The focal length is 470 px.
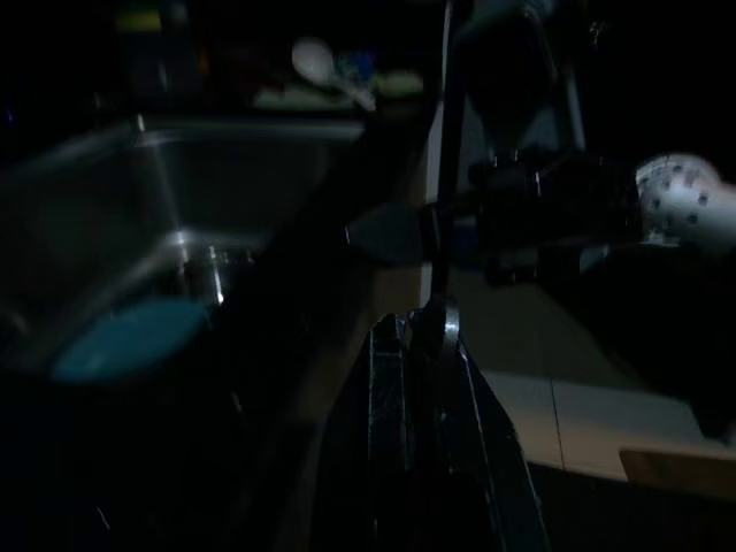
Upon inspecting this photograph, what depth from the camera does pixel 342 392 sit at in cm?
8.5

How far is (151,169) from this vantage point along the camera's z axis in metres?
0.69

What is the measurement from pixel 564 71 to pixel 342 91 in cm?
60.6

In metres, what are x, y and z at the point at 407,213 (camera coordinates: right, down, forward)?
(0.016, -0.029, 0.222)

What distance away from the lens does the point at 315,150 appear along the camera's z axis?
2.213 feet

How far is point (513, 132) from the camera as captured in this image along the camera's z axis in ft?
0.78

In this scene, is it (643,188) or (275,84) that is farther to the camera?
(275,84)

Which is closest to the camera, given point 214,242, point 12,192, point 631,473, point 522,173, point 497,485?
point 497,485

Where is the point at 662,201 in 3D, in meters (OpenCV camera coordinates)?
(0.170, -0.043, 0.271)

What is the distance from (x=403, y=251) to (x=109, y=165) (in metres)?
0.57

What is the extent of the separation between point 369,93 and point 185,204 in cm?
34.1

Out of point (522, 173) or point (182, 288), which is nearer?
point (522, 173)

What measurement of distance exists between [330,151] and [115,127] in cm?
31.1

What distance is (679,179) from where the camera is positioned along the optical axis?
10.65 inches

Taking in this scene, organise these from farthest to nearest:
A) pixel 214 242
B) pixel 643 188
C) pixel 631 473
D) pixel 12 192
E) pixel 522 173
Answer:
pixel 631 473
pixel 214 242
pixel 12 192
pixel 643 188
pixel 522 173

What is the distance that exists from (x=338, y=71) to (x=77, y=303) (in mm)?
570

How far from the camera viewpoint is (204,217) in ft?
2.38

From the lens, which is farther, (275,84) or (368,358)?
(275,84)

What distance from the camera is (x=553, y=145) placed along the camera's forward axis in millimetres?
232

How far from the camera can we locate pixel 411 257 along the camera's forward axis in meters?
0.23

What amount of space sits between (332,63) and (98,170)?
44.6 centimetres

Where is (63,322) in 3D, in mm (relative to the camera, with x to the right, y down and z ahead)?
(-384, 59, 568)

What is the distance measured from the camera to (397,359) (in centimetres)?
8.4
